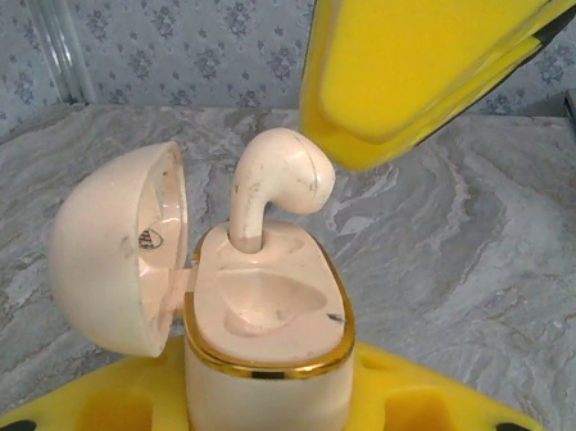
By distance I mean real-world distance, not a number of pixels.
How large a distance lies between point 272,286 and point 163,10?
0.727m

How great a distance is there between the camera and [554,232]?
1.404ft

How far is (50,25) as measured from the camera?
29.18 inches

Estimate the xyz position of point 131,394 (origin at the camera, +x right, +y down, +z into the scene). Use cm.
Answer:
(-2.1, 2.4, 6.8)

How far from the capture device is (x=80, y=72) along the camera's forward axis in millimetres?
798

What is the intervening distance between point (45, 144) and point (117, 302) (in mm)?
658

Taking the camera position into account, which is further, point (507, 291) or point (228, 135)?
point (228, 135)

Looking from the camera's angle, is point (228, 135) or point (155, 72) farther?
point (155, 72)

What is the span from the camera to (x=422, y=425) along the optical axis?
2.82 inches

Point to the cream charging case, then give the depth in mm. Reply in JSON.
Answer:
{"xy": [263, 413], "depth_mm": 58}

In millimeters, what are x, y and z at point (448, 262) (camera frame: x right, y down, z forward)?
(127, 37, 411)

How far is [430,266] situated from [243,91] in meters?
0.450

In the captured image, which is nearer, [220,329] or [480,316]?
[220,329]

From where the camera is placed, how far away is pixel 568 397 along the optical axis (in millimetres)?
313

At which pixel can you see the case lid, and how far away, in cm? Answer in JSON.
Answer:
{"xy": [103, 246], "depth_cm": 6.3}

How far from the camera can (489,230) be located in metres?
0.437

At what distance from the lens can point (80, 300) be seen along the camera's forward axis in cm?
6.4

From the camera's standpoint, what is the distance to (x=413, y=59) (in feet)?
0.272

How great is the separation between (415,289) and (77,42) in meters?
0.666
